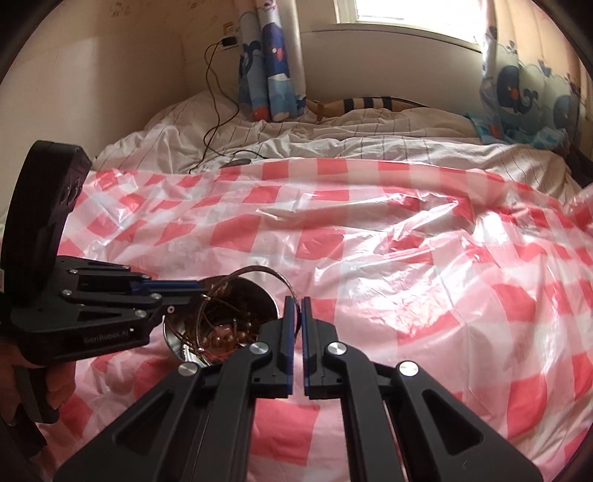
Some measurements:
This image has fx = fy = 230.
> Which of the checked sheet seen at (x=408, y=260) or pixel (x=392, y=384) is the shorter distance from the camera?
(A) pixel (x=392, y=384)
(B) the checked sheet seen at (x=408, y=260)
A
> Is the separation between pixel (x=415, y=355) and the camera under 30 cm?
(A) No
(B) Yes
B
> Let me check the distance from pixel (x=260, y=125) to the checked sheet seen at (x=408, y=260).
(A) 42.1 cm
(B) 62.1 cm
B
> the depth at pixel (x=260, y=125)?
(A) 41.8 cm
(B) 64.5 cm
B
